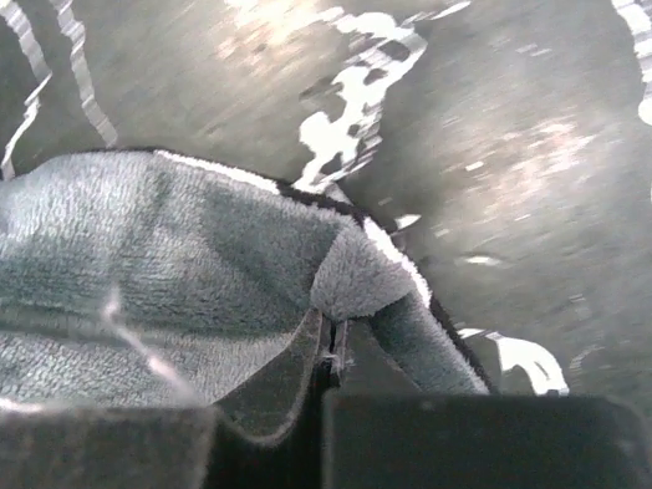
Which object lies further away from the lens, the pillowcase @ (85, 263) or the spot at pixel (366, 363)?
pillowcase @ (85, 263)

What is the distance between the camera and the spot at pixel (337, 27) in centimetres? Digits only.
12.7

the depth at the spot at pixel (135, 393) in centimetres? Digits only.
14.9

The spot at pixel (253, 380) nearer to the lens than the spot at pixel (519, 6)?
yes

the depth at the spot at pixel (34, 330) in centimetres? Digits only.
15.1

